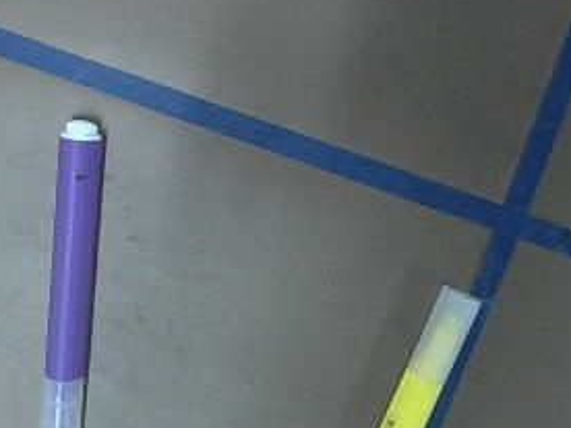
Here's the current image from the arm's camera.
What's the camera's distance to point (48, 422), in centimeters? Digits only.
37.5
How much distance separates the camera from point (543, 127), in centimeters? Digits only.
35.4
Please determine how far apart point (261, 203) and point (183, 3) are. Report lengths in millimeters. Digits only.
78
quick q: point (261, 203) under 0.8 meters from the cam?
Yes.
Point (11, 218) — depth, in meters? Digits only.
0.356
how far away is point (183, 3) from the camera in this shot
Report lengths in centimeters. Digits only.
33.7
